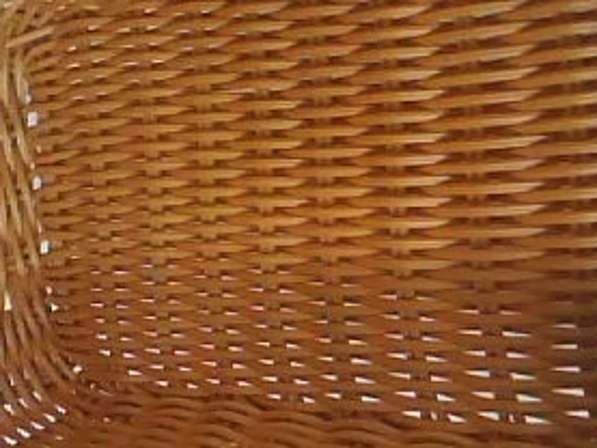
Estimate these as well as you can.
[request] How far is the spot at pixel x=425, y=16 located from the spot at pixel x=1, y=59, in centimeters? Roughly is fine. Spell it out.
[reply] fifteen centimetres
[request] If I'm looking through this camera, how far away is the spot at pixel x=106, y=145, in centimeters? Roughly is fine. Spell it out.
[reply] thirty-six centimetres
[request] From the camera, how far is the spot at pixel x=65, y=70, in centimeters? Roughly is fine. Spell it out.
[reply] thirty-seven centimetres
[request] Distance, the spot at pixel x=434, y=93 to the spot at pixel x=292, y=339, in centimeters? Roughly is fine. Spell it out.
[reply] eight centimetres
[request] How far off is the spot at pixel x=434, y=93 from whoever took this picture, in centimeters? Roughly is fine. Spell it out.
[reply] twenty-nine centimetres
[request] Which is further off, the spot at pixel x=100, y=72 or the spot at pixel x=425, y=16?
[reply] the spot at pixel x=100, y=72
